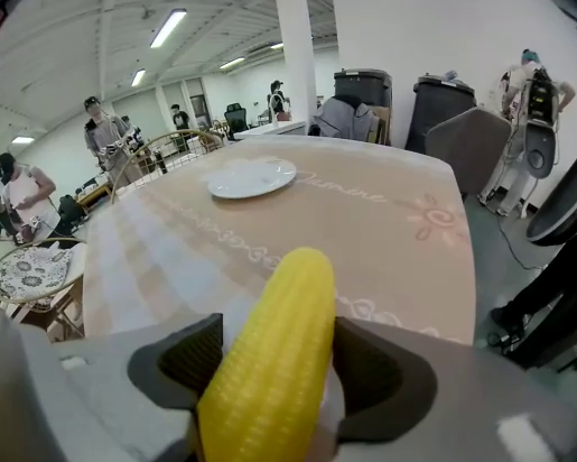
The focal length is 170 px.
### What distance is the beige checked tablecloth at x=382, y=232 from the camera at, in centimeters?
about 16.3 centimeters

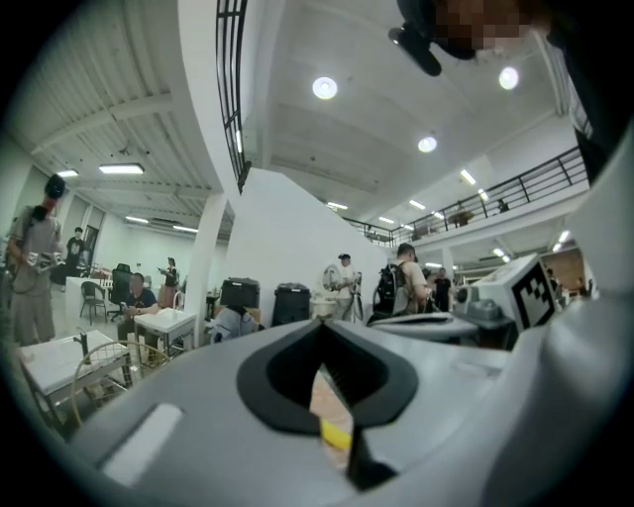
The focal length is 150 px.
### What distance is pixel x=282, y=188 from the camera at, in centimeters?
about 338.9 centimeters

